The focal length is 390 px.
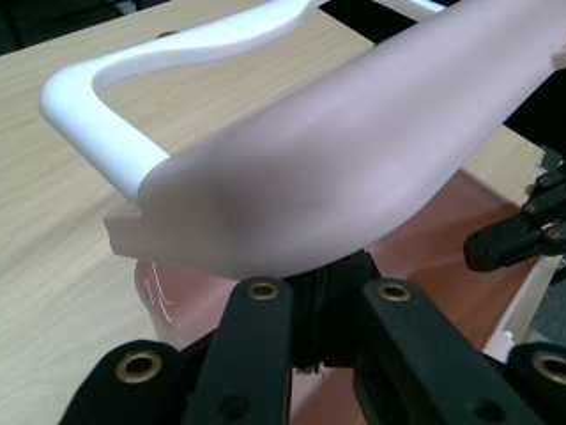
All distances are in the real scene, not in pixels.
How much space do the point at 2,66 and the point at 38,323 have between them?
1.036 feet

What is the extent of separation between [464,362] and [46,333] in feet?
1.003

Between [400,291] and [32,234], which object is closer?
[400,291]

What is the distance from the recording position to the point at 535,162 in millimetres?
492

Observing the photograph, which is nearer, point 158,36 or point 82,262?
point 82,262

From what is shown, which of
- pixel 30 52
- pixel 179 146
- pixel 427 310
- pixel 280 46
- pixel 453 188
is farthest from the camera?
pixel 280 46

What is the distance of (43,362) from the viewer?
10.47 inches

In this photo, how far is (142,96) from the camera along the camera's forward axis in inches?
17.10

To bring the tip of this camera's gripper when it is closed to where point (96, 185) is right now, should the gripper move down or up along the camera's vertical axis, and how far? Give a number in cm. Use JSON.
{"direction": "up", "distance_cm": 3.3}

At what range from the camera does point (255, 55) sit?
20.27 inches

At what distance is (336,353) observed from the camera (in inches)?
3.25

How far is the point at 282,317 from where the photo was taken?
0.066 meters

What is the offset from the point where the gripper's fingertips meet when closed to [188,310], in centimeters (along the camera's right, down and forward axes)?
(-8.0, 6.9, 18.3)

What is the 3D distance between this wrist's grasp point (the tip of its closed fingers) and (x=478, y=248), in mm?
170

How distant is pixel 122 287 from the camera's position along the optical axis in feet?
1.006

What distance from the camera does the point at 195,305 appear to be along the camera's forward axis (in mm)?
300

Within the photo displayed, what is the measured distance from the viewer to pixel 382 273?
35.7 cm

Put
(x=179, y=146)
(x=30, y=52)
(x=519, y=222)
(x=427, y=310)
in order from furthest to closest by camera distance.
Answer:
1. (x=30, y=52)
2. (x=179, y=146)
3. (x=519, y=222)
4. (x=427, y=310)

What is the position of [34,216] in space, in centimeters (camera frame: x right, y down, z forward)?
(-21.6, 0.4, 32.6)

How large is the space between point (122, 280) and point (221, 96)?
252 mm

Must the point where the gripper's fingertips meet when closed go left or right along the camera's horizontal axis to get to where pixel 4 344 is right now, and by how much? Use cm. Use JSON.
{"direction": "left", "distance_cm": 20.6}

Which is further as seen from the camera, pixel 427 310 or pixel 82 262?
pixel 82 262

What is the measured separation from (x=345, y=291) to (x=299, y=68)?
48.3cm

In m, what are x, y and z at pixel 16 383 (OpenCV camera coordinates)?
(-0.182, 0.117, 0.256)

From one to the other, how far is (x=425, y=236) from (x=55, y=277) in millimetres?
306

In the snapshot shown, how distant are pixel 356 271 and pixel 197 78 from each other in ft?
1.444

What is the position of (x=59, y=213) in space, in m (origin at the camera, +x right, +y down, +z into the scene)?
(-0.198, 0.001, 0.333)
